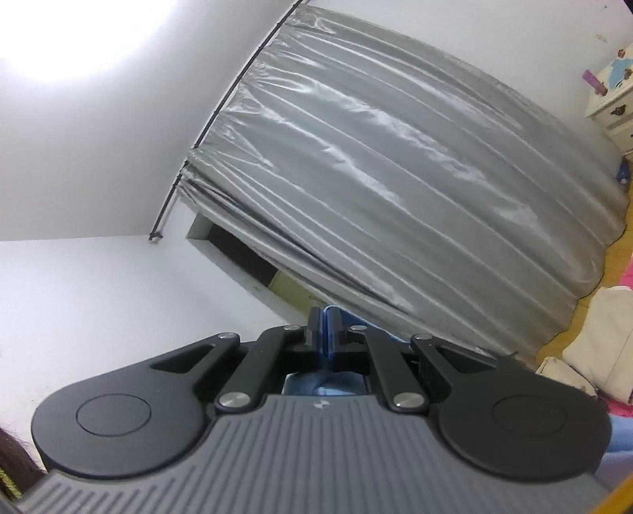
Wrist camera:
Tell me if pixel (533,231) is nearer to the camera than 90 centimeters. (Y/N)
N.
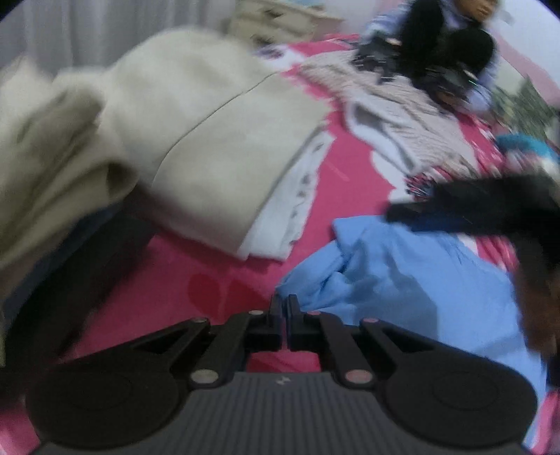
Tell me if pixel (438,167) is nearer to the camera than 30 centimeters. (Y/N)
N.
